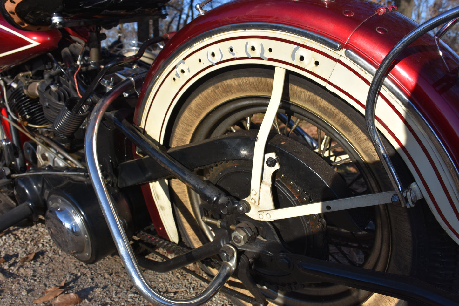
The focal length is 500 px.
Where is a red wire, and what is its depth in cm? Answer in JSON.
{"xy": [76, 81], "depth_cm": 136.1}
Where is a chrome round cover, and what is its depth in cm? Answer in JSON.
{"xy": [68, 227], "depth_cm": 126.9}
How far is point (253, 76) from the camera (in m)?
1.050
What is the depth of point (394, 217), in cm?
97.9
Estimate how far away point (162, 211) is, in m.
1.292
